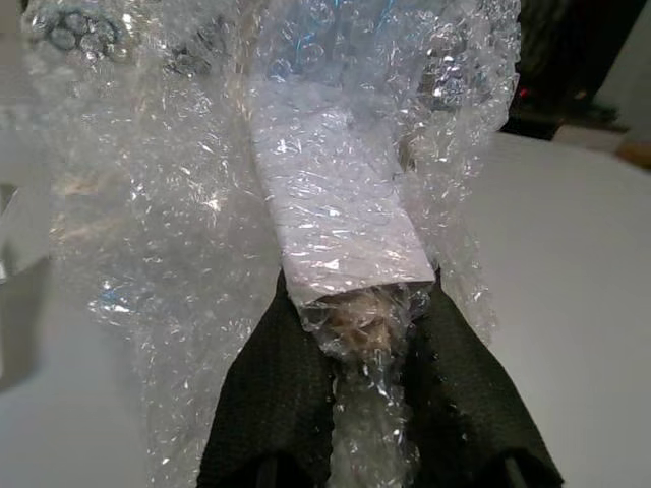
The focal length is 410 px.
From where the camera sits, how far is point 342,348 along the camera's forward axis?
0.217 ft

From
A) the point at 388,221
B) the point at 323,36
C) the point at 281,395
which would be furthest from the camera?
the point at 323,36

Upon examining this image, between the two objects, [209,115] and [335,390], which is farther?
[209,115]

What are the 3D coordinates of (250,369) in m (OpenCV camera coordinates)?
(-0.011, 0.020, 0.062)

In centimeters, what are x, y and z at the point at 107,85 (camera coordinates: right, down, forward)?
(-6.8, -4.8, 13.1)

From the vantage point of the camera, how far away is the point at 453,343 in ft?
0.207

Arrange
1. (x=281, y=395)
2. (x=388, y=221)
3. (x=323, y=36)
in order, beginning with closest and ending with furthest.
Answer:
(x=281, y=395)
(x=388, y=221)
(x=323, y=36)

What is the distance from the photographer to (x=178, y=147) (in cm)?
12.7

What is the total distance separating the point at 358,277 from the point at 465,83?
8.0 centimetres

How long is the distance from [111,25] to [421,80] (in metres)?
0.096

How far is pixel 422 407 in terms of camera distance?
0.206 ft

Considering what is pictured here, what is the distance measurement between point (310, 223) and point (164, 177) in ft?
0.224

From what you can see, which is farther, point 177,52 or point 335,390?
point 177,52

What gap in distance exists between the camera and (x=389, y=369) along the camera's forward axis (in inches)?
2.63

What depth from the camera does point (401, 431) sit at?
6.7cm

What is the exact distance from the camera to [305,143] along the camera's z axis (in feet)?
0.327

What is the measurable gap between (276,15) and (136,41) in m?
0.048

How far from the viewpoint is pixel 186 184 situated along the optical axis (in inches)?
4.93

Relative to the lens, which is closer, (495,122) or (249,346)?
(249,346)

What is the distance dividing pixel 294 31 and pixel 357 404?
95mm

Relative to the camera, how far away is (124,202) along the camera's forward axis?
0.429 ft

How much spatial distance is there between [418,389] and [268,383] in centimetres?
2.3

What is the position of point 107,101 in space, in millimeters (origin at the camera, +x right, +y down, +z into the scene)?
(-68, -43, 131)
